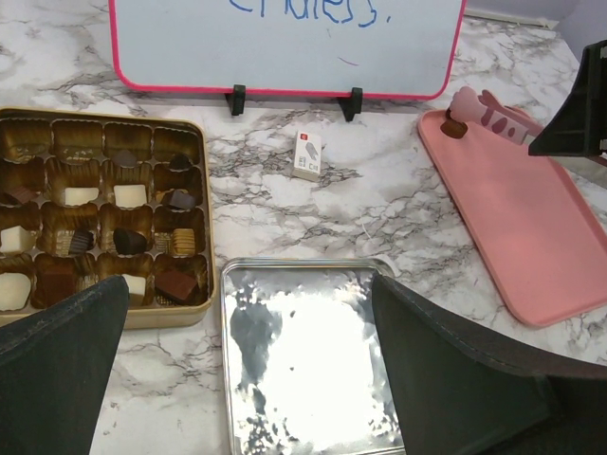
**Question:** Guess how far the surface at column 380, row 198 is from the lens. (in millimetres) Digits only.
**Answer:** 498

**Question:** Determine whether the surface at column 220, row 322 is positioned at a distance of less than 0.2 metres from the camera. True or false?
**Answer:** False.

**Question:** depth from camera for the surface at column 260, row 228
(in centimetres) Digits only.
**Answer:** 42.2

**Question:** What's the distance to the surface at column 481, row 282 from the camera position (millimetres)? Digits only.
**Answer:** 494

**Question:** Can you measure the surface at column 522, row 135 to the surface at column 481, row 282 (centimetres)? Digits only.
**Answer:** 17.6

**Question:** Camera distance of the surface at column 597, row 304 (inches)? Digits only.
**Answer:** 21.2

